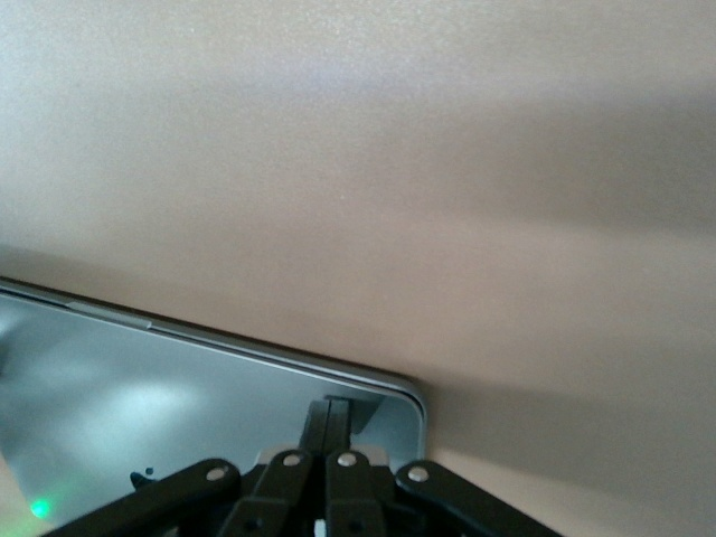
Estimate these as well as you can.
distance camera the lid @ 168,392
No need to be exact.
Close to 20 cm.

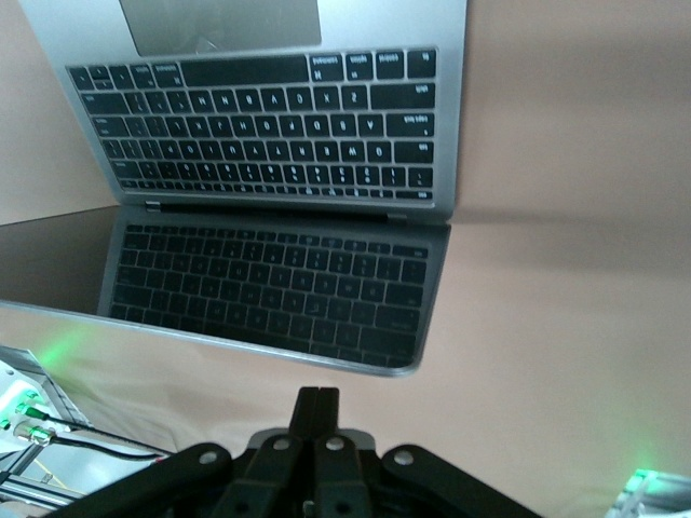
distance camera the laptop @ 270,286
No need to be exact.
Close to 27 cm.

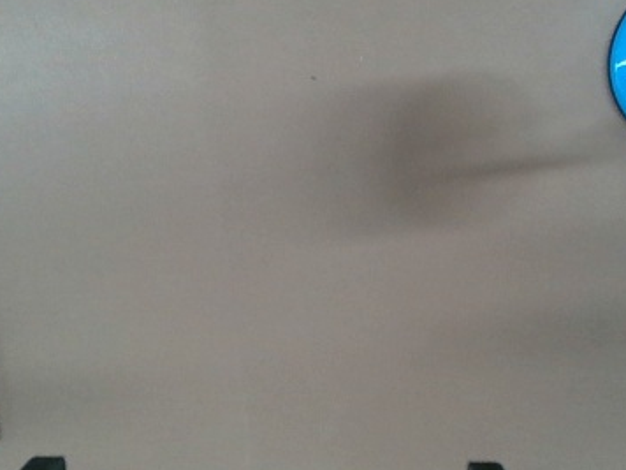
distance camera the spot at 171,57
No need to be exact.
Close to 55 cm.

